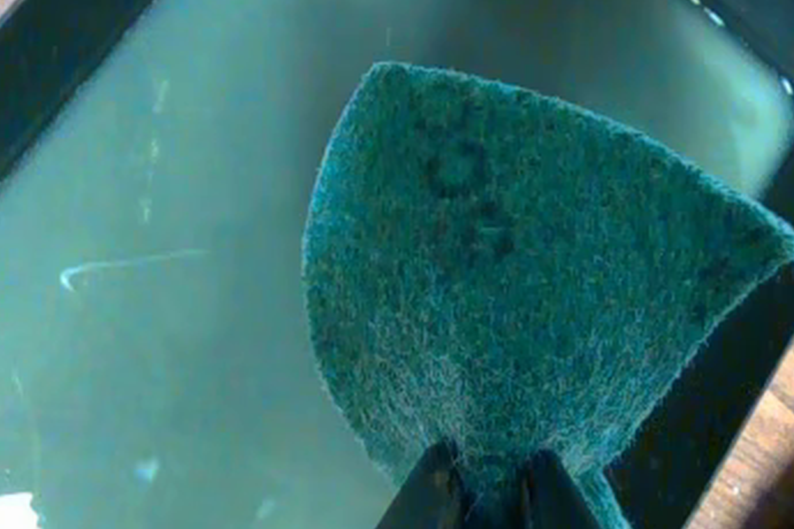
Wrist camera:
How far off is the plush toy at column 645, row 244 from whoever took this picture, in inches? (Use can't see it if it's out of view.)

can't see it

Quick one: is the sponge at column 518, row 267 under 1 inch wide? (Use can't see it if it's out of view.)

No.

